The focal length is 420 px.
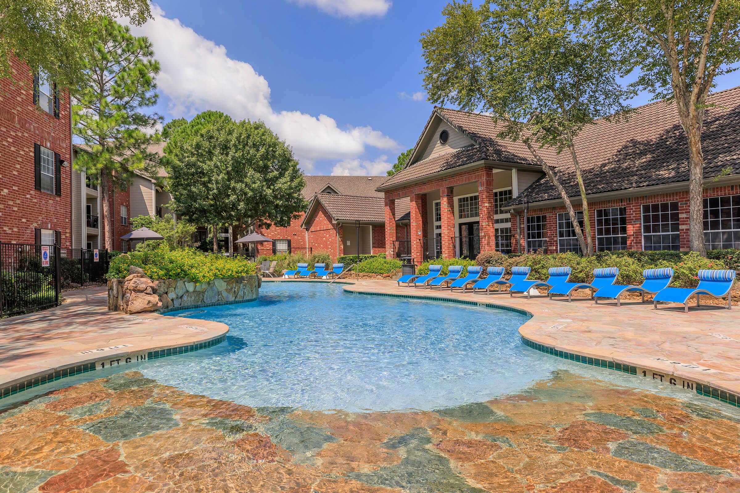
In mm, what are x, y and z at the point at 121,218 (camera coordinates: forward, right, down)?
(32156, -19173, -2175)

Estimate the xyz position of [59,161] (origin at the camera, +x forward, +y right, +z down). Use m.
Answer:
(18.27, -13.58, -3.71)

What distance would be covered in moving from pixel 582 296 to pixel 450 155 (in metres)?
10.8

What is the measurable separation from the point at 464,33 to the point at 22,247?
17.6m

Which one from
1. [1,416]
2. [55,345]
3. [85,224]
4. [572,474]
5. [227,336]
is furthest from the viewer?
[85,224]

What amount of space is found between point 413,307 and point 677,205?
1012 cm

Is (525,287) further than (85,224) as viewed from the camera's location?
No

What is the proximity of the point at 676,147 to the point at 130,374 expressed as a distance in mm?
18941

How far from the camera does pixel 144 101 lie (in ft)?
79.4

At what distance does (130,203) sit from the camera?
34156 mm

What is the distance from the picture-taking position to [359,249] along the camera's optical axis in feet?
107

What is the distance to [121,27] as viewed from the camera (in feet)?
74.1

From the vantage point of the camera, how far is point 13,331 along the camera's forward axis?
8.29 meters

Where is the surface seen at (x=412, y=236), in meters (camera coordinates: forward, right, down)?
(24.16, 2.44, -0.60)

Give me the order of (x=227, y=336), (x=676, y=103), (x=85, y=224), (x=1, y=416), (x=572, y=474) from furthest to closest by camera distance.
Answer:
(x=85, y=224) → (x=676, y=103) → (x=227, y=336) → (x=1, y=416) → (x=572, y=474)

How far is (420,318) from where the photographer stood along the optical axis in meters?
11.4

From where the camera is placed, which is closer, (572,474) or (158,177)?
(572,474)

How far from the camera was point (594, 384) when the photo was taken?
5.46 meters

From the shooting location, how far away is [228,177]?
30250 mm

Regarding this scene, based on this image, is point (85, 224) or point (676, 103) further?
point (85, 224)

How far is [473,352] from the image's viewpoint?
7652mm

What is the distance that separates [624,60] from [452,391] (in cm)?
1456

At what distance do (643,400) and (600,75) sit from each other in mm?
14470
